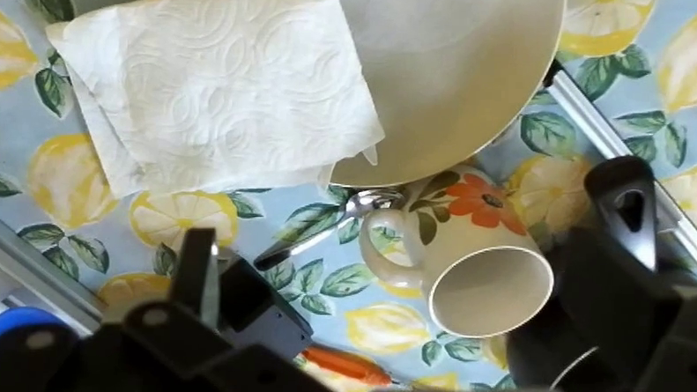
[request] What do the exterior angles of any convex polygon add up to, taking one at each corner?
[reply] They add up to 360 degrees.
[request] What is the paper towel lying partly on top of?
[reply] It is lying partly on a large, round, cream-colored dish.
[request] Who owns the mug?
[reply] The photo can't tell me that.
[request] distance camera the flowered mug seen at [470, 237]
[reply] 42.7 cm
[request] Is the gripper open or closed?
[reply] The gripper is open.
[request] What's the depth to the spot at pixel [343, 336]?
[reply] 59.0 cm
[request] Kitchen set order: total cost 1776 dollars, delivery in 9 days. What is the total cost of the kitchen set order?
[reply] 1776 dollars
[request] Give me the range from the camera to the spot at pixel [670, 5].
[reply] 45.2 cm
